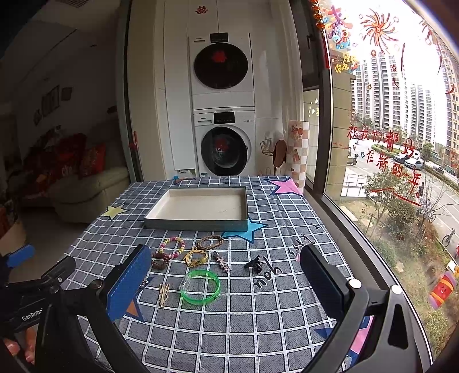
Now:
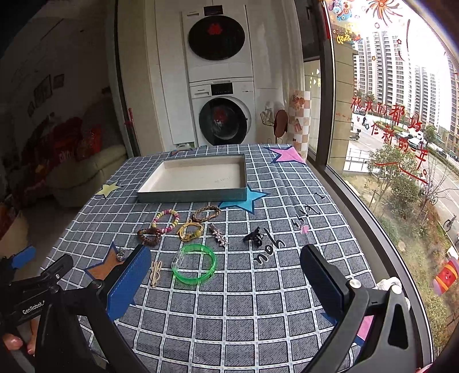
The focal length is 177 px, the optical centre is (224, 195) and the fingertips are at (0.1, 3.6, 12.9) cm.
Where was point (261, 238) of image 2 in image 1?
[261, 265]
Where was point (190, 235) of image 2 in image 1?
[196, 261]
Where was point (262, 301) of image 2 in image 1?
[261, 320]
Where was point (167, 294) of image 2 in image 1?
[174, 313]
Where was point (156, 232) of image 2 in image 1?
[163, 257]
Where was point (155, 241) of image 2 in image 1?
[163, 265]
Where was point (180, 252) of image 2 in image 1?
[187, 276]
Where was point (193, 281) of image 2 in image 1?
[199, 302]
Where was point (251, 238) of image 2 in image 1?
[252, 265]
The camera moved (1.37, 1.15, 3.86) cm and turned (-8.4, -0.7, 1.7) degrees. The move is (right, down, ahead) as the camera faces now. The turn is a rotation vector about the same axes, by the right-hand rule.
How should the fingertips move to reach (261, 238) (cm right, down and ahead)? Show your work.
Same point in image 1: (261, 265)
Lens distortion: small
Without the rotation = (261, 265) rotated by (8.4, 0.7, -1.7) degrees = (263, 235)
Disparity in y = 235 − 238 = -3 px, too small to triangulate
Depth ≈ 31.0 cm
Right of the camera ≈ 6.7 cm
Down from the camera ≈ 7.7 cm
From the fingertips = (right, down, depth) − fingertips = (6.7, 7.7, 31.0) − (0.1, 3.6, 12.9) = (6.6, 4.1, 18.1) cm
If I closed now, would that point be between the fingertips? no
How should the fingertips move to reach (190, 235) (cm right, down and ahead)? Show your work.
Same point in image 1: (196, 261)
Lens distortion: too large to triangulate
Depth ≈ 33.6 cm
Right of the camera ≈ -6.6 cm
Down from the camera ≈ 7.7 cm
From the fingertips = (right, down, depth) − fingertips = (-6.6, 7.7, 33.6) − (0.1, 3.6, 12.9) = (-6.7, 4.1, 20.7) cm
If I closed now, would that point be between the fingertips? no
